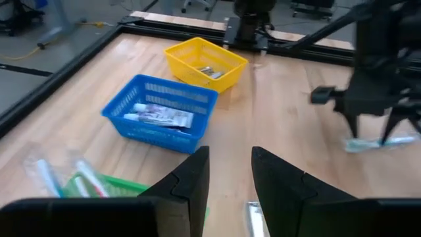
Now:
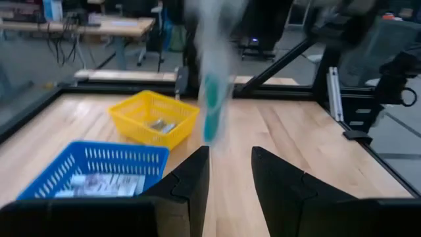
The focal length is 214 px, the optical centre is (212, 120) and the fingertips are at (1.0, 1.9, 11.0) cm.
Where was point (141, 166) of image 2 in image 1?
[191, 105]
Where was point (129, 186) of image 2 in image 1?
[181, 119]
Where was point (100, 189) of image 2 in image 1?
[158, 117]
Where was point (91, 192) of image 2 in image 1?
[151, 118]
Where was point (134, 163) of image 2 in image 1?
[186, 101]
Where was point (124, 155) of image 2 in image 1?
[178, 92]
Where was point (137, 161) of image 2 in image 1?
[189, 99]
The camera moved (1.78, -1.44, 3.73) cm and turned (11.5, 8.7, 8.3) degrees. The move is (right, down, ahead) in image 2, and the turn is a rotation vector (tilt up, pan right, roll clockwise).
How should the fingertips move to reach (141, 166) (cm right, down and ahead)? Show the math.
Match in image 1: (191, 105)
Lens distortion: small, but the shift is too small to rely on once the turn is undone
Depth by eye ≈ 33.8 cm
Right of the camera ≈ -11.3 cm
Down from the camera ≈ 7.4 cm
Offset = (right, down, depth) − fingertips = (-11.3, 7.4, 33.8) − (1.0, 1.9, 11.0) = (-12.3, 5.5, 22.8) cm
Between the fingers? no
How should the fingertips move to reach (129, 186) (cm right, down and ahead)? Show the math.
Match in image 1: (181, 119)
Lens distortion: small
With the camera's turn undone = (181, 119) rotated by (-11.5, -8.7, -8.3) degrees = (149, 170)
Parallax in x = 149 − 129 = 20 px
Pixels from centre = 149 − 212 = -63 px
Depth = (focal length × move right − pixels from centre × move ahead) / parallax = (214 × 1.78 − (-63) × 3.73) / 20 = (380.92 − (-234.99)) / 20 = 615.91 / 20 = 30.8 cm
Right of the camera = (x − centre x) × depth / focal length = (129 − 212) × 30.8 / 214 = -11.9 cm
Down from the camera = (y − centre y) × depth / focal length = (186 − 120) × 30.8 / 214 = 9.5 cm
Offset = (right, down, depth) − fingertips = (-11.9, 9.5, 30.8) − (1.0, 1.9, 11.0) = (-12.9, 7.6, 19.8) cm
Between the fingers? no
